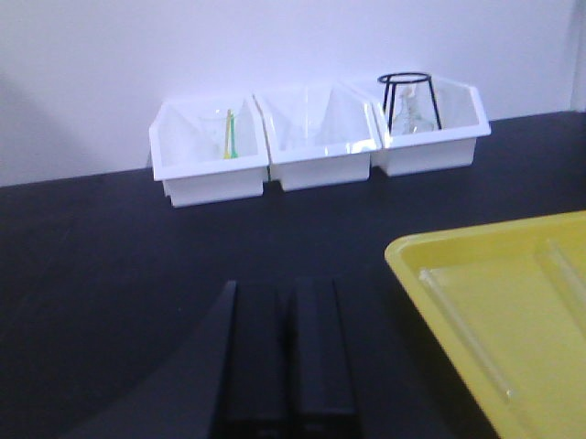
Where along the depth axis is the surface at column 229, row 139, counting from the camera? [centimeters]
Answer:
Its depth is about 73.4 centimeters.
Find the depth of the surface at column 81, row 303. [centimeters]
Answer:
About 45.0 centimeters from the camera.
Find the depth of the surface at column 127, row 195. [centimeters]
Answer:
Maybe 70.5 centimeters.
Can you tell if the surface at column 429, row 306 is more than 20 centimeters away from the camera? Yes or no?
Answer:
yes
